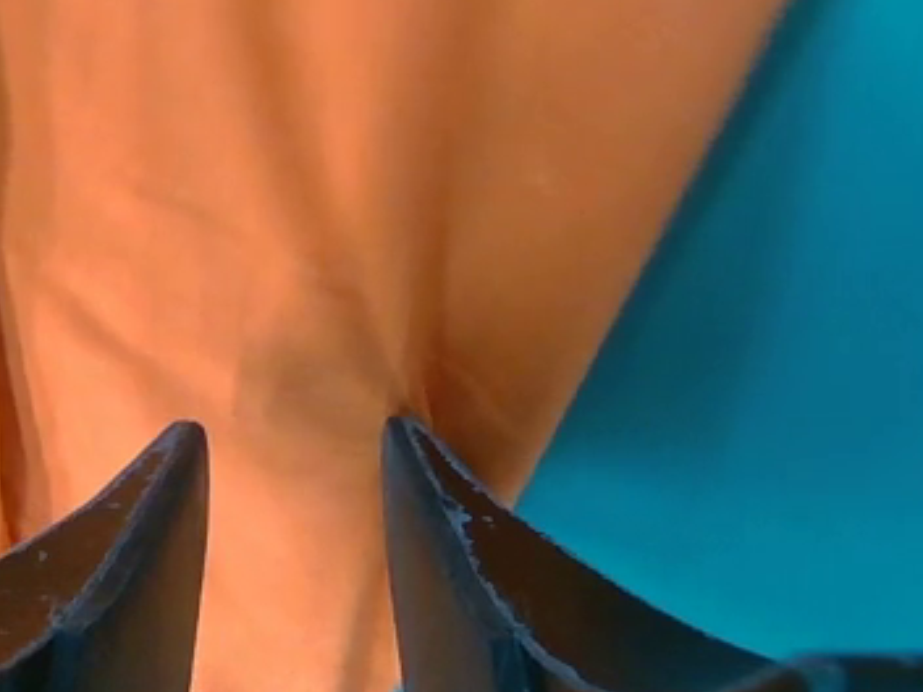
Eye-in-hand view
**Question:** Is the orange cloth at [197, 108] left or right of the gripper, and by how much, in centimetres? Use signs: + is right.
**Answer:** -1.3

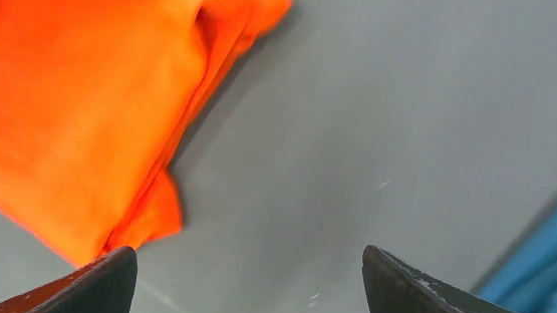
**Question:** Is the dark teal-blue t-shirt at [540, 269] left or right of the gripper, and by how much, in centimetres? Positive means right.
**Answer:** +16.6

